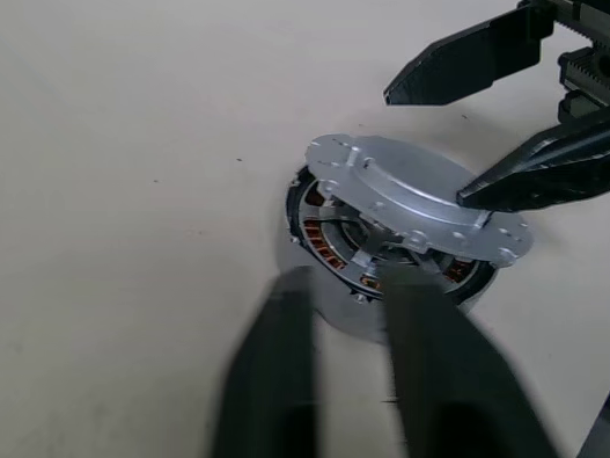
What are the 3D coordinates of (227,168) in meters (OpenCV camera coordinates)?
(-0.036, -0.028, 0.209)

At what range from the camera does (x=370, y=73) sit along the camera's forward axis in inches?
11.17

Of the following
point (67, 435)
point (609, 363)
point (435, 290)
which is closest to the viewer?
point (435, 290)

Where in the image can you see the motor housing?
[387,260]

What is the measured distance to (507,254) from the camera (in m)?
0.14

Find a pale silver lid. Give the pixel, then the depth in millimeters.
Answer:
[416,194], 144 millimeters

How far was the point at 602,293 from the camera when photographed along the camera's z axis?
20.6 cm

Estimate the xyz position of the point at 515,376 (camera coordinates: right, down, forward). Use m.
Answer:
(0.032, 0.023, 0.070)

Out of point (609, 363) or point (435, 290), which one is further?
point (609, 363)

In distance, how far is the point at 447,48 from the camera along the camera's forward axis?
0.18 m

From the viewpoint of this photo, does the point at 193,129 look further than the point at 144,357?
Yes

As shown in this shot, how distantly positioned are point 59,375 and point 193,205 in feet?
0.27

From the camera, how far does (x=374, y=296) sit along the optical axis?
0.15 meters

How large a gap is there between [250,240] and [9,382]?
94 millimetres

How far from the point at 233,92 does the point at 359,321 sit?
6.02 inches

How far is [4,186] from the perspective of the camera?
0.18m

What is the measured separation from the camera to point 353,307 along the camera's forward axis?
151 mm

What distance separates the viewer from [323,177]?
15.0 centimetres

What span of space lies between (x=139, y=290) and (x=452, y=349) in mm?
121
